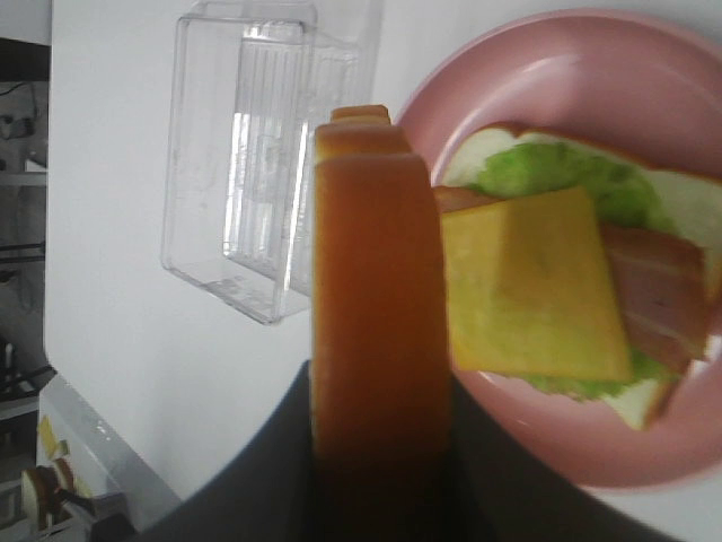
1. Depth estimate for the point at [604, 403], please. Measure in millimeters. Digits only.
261
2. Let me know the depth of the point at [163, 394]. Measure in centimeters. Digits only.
54
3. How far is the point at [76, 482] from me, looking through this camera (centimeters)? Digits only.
120
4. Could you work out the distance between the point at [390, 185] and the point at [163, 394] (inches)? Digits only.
21
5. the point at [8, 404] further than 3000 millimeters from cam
no
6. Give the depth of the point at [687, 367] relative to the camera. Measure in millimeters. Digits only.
232
